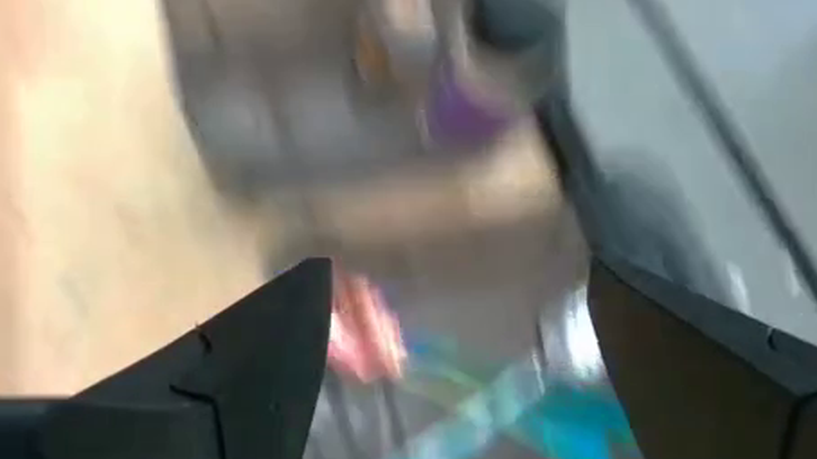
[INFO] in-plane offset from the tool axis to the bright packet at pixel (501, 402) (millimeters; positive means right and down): (38, 150)
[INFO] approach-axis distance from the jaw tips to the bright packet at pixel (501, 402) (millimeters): 136
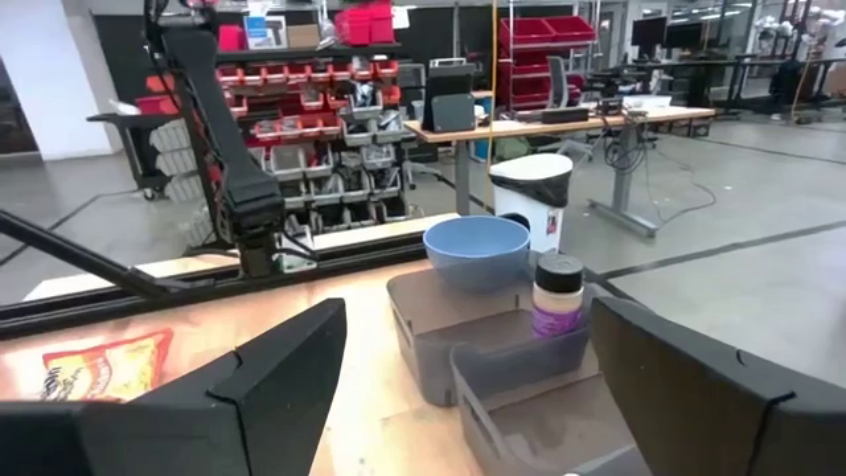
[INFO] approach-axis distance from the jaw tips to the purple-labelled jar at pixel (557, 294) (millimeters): 265
